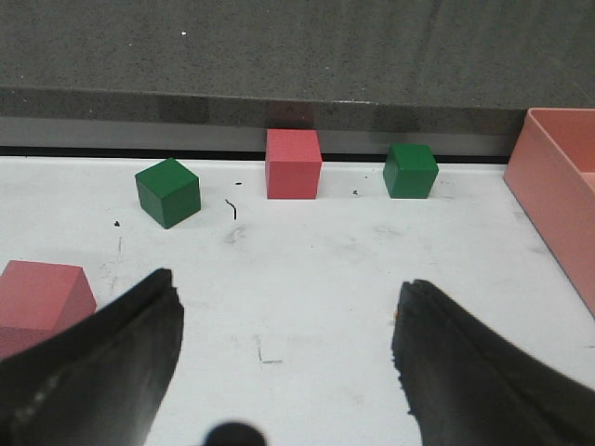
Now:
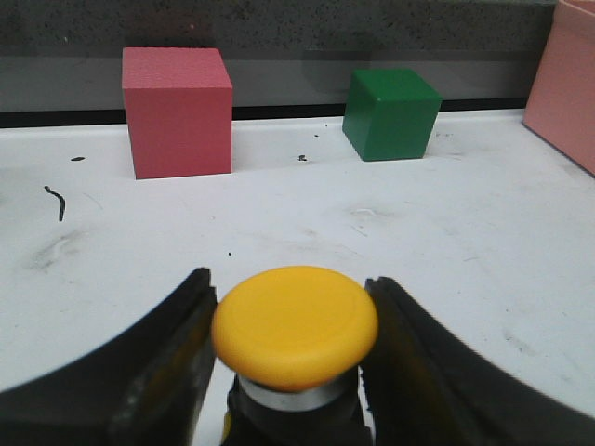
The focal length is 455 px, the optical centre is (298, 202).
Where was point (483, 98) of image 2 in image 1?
[481, 157]
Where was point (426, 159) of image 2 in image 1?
[429, 199]
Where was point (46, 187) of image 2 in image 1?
[226, 200]
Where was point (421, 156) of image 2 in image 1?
[426, 197]
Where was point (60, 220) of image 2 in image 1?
[235, 219]
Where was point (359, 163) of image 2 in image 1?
[387, 199]
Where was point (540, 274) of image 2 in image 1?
[467, 276]
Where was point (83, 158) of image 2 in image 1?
[241, 183]
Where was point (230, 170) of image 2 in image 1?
[314, 198]
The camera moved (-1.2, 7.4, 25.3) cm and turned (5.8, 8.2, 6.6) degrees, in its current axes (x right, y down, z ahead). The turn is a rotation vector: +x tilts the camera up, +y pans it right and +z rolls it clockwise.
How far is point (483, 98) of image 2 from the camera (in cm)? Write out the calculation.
Same point in image 1: (481, 157)
Lens distortion: small
With the camera's turn undone = (481, 157) rotated by (-5.8, -8.2, -6.6) degrees = (405, 188)
Parallax in y = 188 − 98 = 90 px
Pixels from centre = 188 − 202 = -14 px
Depth = (focal length × move down − pixels from centre × move ahead) ÷ parallax = (455 × 7.4 − (-14) × 25.3) ÷ 90 = (3367 − (-354.2)) ÷ 90 = 3721.2 ÷ 90 = 41.3 cm
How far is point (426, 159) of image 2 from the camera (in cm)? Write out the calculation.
Same point in image 1: (429, 199)
Lens distortion: small
With the camera's turn undone = (429, 199) rotated by (-5.8, -8.2, -6.6) degrees = (363, 234)
Parallax in y = 234 − 159 = 75 px
Pixels from centre = 234 − 202 = 32 px
Depth = (focal length × move down − pixels from centre × move ahead) ÷ parallax = (455 × 7.4 − 32 × 25.3) ÷ 75 = (3367 − 809.6) ÷ 75 = 2557.4 ÷ 75 = 34.1 cm
